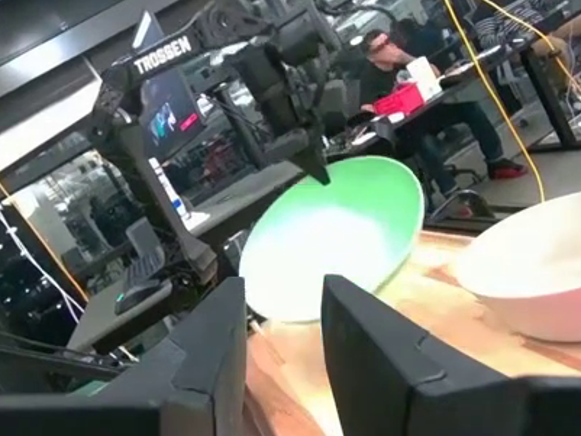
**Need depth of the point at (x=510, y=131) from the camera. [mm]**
3565 millimetres

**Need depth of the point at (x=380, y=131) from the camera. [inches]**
113.6 inches

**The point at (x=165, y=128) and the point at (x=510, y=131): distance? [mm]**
2923 millimetres

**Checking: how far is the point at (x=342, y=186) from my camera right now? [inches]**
25.8 inches

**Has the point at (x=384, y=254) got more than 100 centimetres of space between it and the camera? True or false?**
false

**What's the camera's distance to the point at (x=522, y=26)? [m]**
3.009 metres

